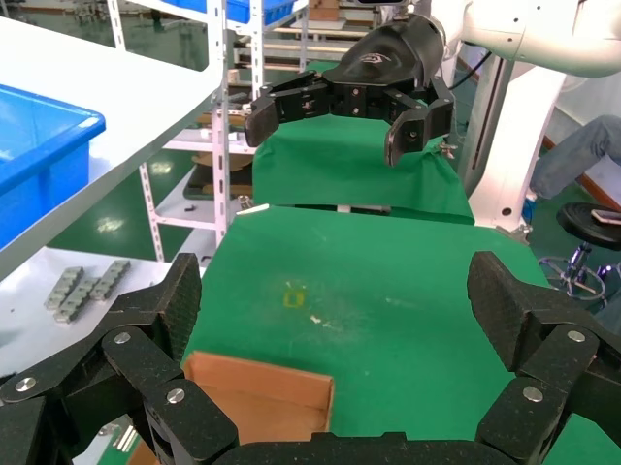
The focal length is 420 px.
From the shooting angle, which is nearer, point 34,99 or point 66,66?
point 34,99

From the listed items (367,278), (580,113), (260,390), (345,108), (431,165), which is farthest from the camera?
(580,113)

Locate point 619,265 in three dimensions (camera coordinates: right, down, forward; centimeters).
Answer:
(160.8, 17.5, 220.3)

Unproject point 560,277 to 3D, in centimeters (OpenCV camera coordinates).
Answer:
(125.6, 22.8, 212.8)

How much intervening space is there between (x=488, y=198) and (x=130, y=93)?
1.756 meters

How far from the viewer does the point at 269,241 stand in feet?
2.722

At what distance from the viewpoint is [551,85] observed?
5.379 feet

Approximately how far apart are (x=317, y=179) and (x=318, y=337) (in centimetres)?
87.0

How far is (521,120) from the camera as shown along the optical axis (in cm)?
174.5

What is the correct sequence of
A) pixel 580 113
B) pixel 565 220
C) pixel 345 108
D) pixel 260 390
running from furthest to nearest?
pixel 580 113 → pixel 565 220 → pixel 260 390 → pixel 345 108

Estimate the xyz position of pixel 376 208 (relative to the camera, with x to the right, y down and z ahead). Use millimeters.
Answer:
(232, -83, 1488)

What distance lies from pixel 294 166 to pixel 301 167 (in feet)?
0.075

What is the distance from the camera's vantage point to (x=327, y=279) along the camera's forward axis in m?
0.743

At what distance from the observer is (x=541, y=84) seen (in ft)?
5.408

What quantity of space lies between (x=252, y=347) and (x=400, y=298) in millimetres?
263

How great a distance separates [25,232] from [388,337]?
493mm

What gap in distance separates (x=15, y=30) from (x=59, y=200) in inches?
20.31

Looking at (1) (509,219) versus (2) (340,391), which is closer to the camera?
(2) (340,391)

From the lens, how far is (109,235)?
7.226 feet

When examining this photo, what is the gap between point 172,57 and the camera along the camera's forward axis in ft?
13.347

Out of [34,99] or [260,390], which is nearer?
[34,99]

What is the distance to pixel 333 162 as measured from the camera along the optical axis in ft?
4.605

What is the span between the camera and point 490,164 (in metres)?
1.883
